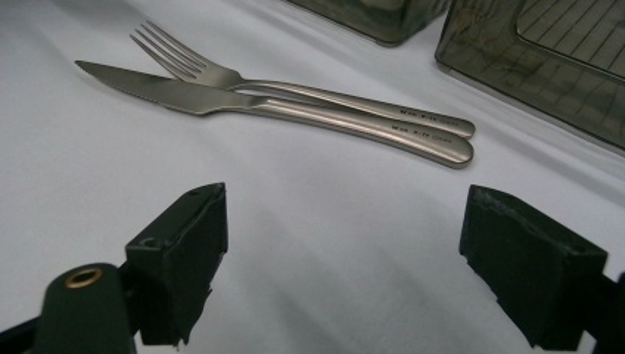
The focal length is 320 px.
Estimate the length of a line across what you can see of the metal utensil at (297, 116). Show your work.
Actual size ~ 21.3 cm
Opposite edges: (93, 75), (472, 153)
Apparent size = sqrt((472 - 93)**2 + (153 - 75)**2) = 387 px
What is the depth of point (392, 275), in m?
0.119
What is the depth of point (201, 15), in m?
0.237
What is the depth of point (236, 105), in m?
0.171
